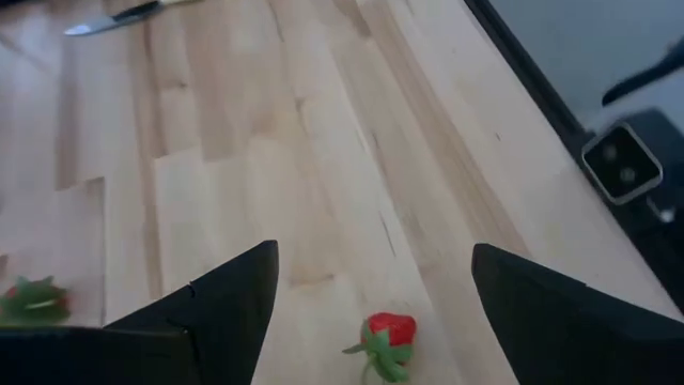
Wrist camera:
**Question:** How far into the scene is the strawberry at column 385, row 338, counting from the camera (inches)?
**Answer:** 7.8 inches from the camera.

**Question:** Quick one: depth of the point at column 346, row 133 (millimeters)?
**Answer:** About 285 millimeters.

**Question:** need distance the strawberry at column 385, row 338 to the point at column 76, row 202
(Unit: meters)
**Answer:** Close to 0.271 meters.

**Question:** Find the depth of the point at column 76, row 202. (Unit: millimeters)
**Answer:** The camera is 284 millimeters from the point at column 76, row 202.

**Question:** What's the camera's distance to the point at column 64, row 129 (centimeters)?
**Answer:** 31.6 centimeters.

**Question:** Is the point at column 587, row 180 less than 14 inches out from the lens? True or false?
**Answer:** true

